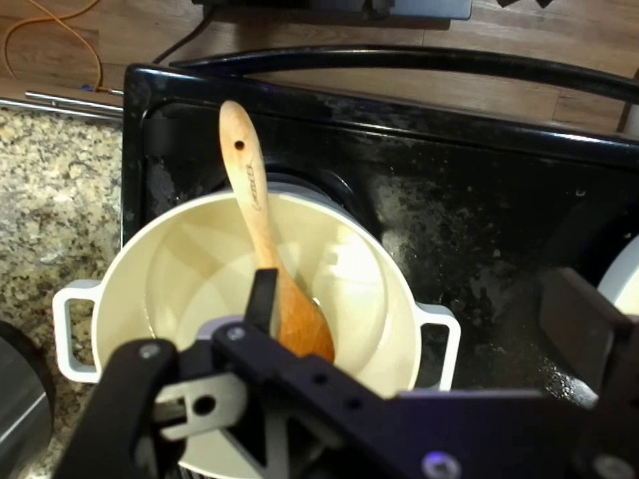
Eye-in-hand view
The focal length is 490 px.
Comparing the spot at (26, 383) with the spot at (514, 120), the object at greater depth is the spot at (26, 383).
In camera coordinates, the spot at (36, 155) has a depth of 0.493 metres.
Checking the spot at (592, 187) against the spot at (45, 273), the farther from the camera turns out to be the spot at (45, 273).
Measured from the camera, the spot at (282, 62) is 0.483 metres away.
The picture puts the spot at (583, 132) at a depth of 0.444 metres.
